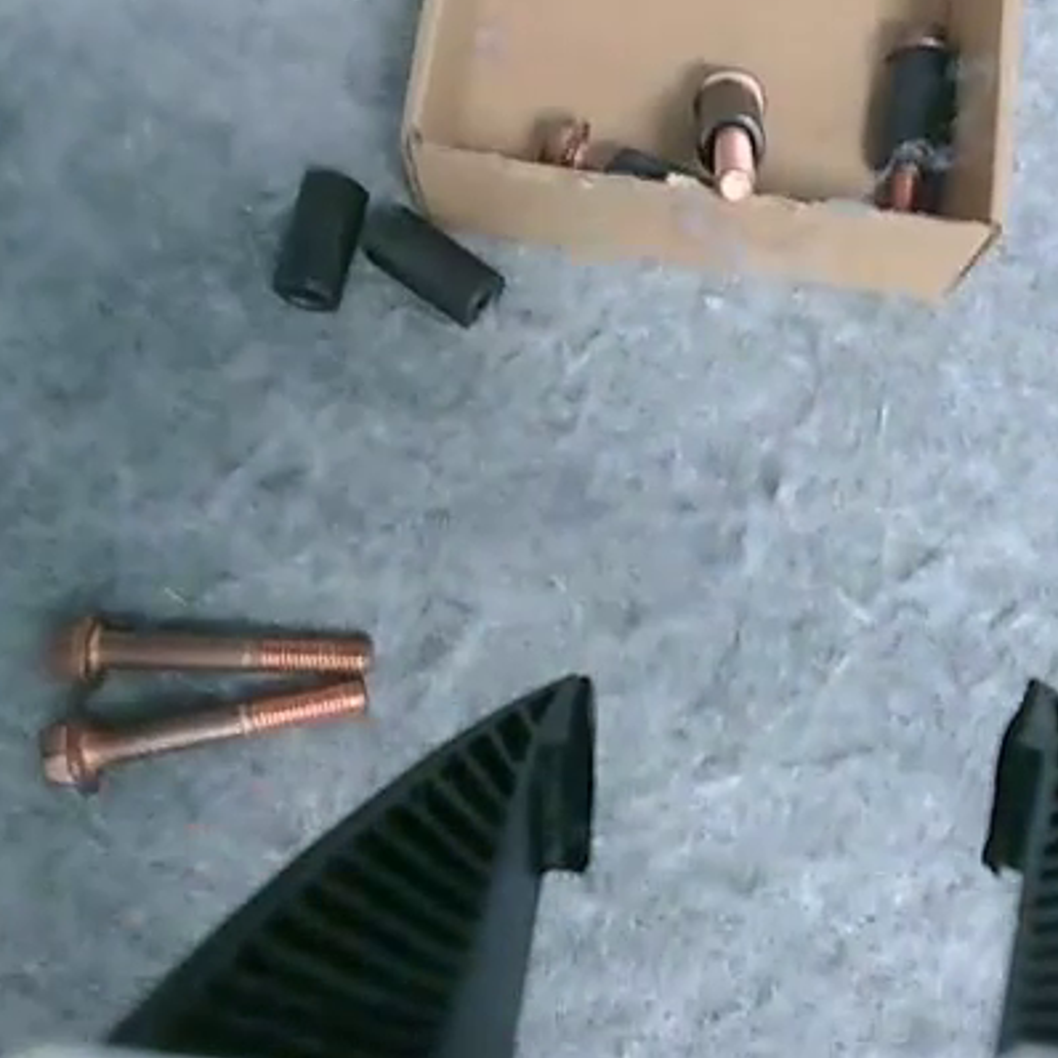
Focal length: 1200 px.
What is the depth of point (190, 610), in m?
0.306
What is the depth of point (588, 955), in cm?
29.5
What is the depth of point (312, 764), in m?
0.300
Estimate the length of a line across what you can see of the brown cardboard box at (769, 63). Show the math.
True size ≈ 15.2 cm
Edges: (416, 46), (1013, 75)
Size in pixels = √((1013 − 416)² + (75 − 46)²) = 598 px
